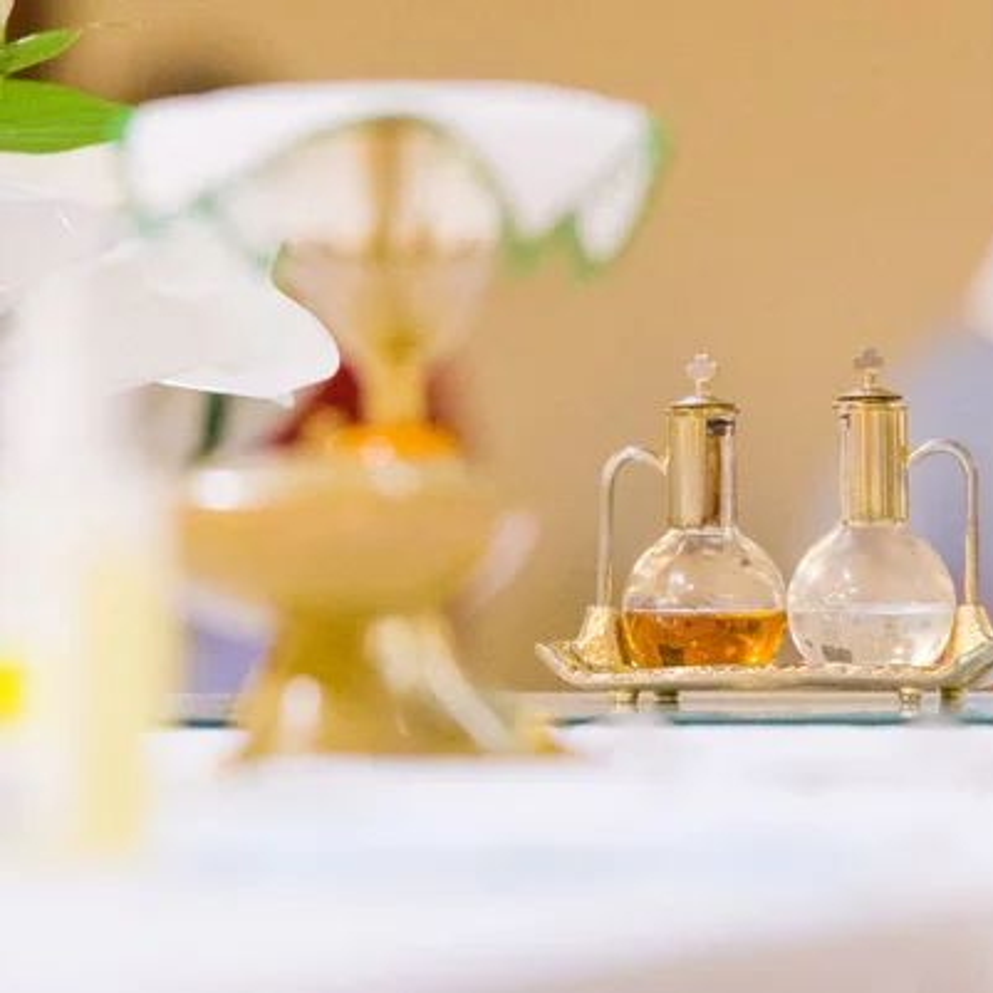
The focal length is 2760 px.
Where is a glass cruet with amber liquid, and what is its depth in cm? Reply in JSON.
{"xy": [697, 550], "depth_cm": 119.4}
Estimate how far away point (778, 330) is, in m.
1.741
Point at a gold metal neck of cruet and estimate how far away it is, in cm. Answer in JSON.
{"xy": [702, 454], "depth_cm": 119.0}
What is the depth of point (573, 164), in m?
0.824
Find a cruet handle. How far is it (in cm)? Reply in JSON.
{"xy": [969, 506], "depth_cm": 133.0}
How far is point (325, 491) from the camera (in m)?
0.806
